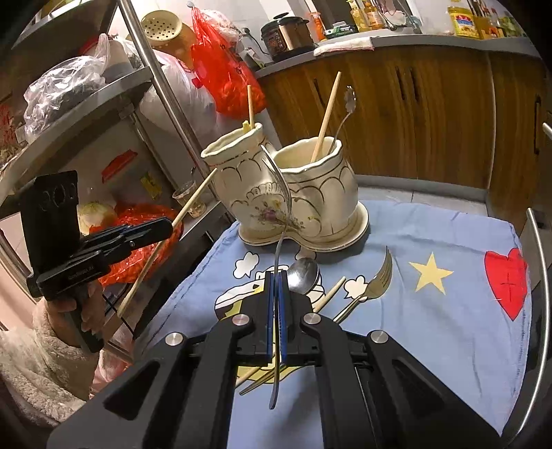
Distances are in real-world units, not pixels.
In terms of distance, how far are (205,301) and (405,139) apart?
0.990m

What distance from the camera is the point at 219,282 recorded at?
0.918 ft

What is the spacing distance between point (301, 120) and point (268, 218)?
38.76 inches

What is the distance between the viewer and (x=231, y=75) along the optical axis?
2.490 ft

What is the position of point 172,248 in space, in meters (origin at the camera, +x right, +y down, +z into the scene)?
(-0.247, 0.053, 0.482)

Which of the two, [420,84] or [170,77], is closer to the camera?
[170,77]

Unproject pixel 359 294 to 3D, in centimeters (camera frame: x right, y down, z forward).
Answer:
(8.7, 6.8, 19.4)

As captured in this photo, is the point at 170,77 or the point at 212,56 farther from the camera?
the point at 212,56

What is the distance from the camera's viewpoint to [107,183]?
1.708ft

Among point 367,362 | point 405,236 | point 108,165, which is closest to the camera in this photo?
point 367,362

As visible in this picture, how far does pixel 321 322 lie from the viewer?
0.077 m

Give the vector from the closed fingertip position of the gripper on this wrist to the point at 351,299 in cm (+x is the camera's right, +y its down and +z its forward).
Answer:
(7.8, 3.7, 6.5)

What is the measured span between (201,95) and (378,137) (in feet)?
2.600

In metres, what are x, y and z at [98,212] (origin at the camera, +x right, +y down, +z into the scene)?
(-0.477, -0.039, 0.434)

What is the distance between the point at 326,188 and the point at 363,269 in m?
0.099

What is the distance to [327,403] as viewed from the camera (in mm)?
43

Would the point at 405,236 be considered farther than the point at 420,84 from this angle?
No

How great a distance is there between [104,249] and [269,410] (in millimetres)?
196

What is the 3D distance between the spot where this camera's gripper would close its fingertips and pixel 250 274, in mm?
149

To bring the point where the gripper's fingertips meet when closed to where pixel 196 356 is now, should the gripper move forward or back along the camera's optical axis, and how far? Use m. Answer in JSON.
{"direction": "back", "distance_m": 0.065}

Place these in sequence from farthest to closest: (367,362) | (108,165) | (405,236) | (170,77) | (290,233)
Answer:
1. (108,165)
2. (170,77)
3. (290,233)
4. (405,236)
5. (367,362)

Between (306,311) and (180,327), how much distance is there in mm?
227

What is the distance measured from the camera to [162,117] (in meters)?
0.551

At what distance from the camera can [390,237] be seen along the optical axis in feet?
0.734

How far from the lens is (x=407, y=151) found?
80.4cm

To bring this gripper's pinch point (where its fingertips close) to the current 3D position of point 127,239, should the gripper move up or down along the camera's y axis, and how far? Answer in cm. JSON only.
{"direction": "up", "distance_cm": 2.6}

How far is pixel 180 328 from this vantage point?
239mm
